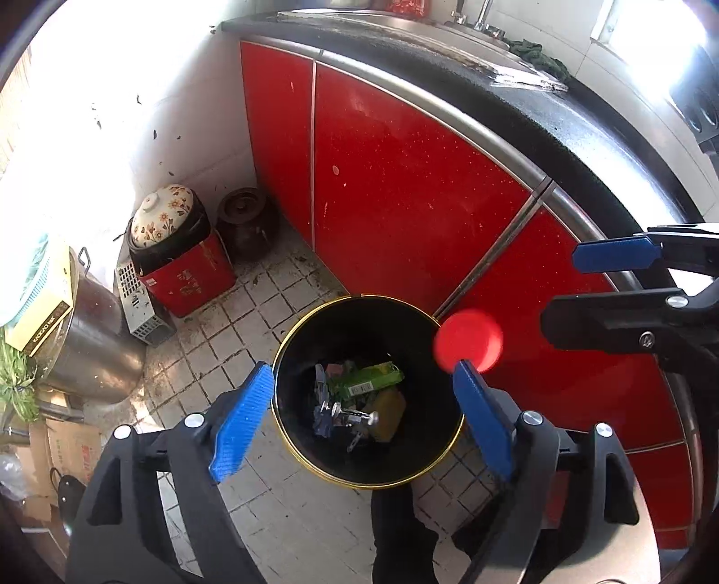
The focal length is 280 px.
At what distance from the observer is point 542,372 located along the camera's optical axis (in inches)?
12.55

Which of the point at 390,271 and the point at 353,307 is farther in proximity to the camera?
the point at 390,271

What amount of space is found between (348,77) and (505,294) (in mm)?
363

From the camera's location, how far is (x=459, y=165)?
26.8 cm

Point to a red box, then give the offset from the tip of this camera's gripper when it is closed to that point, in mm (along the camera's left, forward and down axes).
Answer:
(189, 279), offset (494, 557, -71)

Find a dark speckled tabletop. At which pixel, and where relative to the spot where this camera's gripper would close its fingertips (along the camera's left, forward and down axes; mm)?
(562,108), offset (-239, 74, -251)

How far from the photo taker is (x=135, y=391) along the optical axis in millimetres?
648

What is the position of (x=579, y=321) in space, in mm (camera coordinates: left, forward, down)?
(-68, 66, 9)

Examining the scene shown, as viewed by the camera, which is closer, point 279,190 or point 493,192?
point 493,192

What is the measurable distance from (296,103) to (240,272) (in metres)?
0.622

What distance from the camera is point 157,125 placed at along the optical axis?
0.491m

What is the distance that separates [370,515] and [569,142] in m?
0.883

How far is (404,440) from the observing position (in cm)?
39.5

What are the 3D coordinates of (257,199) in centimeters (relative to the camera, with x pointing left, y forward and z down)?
(33.0, 80.4, -29.5)

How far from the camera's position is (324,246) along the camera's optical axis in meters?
0.723

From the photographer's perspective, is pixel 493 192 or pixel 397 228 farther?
pixel 397 228

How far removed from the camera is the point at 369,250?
21.46 inches

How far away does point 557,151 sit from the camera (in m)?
0.144

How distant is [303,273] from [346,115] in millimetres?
624
